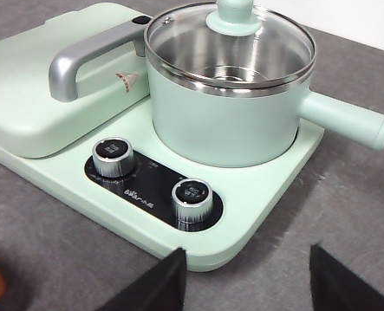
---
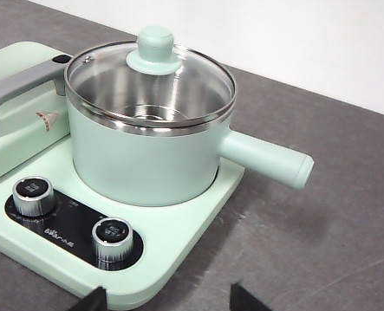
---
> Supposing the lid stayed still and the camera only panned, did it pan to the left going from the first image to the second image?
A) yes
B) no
B)
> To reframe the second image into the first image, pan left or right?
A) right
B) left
B)
